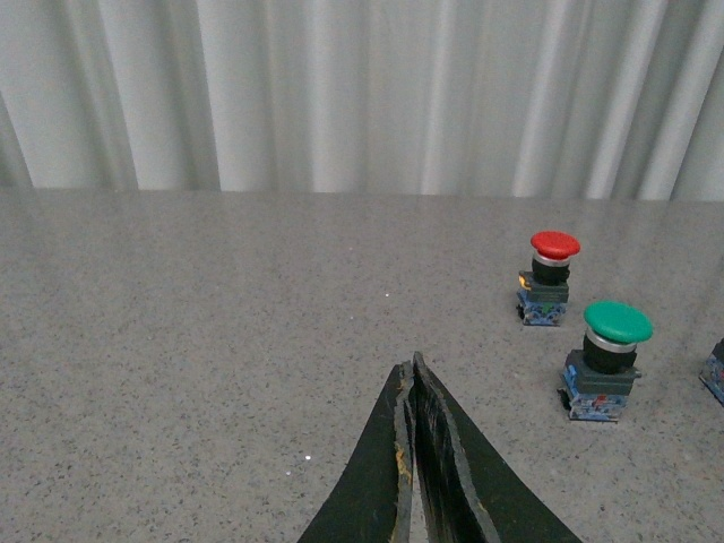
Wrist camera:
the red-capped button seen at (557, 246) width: 3.7 cm.
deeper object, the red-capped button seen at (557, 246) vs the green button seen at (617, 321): The red-capped button.
